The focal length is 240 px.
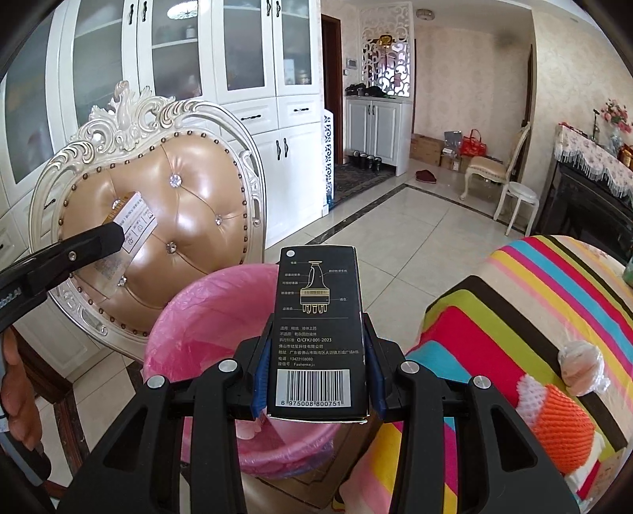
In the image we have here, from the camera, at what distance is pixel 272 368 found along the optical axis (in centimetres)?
8.8

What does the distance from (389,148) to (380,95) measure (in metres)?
0.725

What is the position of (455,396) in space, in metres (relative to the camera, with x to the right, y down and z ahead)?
(0.047, 0.046, 0.064)

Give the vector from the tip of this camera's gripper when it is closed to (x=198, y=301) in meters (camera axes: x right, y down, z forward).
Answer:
(-0.158, 0.015, 0.160)

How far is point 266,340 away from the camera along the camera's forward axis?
0.094m

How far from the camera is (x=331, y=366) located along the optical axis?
0.290 ft

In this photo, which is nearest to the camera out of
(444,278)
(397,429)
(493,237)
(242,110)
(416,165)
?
(397,429)

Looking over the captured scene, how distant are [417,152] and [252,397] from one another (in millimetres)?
4058

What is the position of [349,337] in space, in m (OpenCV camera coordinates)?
(0.013, 0.031, 0.096)

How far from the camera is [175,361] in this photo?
24.0 cm

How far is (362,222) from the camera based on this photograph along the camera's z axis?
1943 mm

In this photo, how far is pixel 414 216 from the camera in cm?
201.2

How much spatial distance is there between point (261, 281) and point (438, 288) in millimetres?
1309

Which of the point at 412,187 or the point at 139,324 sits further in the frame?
the point at 412,187

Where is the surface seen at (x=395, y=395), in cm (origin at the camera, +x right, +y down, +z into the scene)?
(2.5, 4.3, 6.7)

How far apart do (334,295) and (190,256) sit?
420 mm

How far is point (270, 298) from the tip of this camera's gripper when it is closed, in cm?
21.5

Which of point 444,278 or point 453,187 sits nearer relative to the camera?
point 444,278

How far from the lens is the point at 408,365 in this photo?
0.077 meters

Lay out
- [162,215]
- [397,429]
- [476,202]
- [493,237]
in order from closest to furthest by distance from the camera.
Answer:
[397,429], [162,215], [493,237], [476,202]

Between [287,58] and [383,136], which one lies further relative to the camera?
[383,136]

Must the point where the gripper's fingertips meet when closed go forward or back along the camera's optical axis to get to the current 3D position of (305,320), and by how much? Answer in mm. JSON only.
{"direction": "back", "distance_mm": 28}

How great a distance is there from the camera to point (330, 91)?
253.7 centimetres

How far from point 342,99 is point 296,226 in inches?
77.37

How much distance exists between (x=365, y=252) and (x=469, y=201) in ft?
5.417

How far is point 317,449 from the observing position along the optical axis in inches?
6.22

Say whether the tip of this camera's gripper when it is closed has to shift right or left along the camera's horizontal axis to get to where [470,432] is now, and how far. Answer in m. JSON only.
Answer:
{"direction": "right", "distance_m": 0.045}
